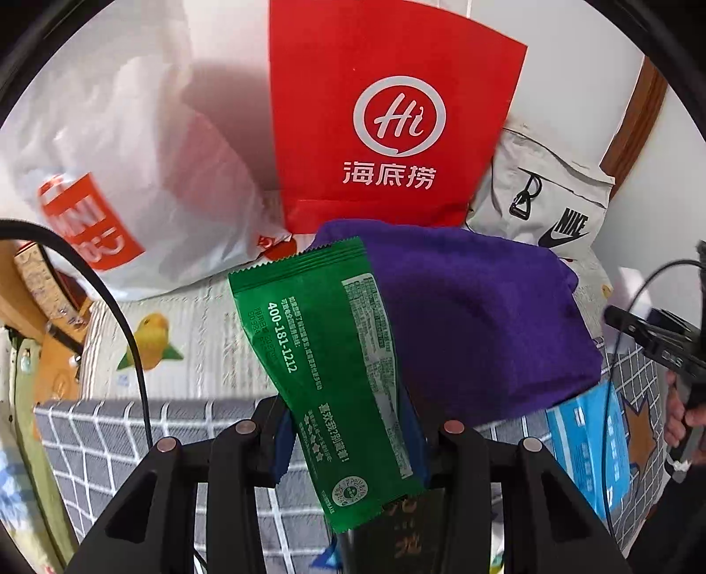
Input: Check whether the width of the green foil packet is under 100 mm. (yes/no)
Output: yes
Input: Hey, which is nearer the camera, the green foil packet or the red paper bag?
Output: the green foil packet
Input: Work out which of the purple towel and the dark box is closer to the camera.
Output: the dark box
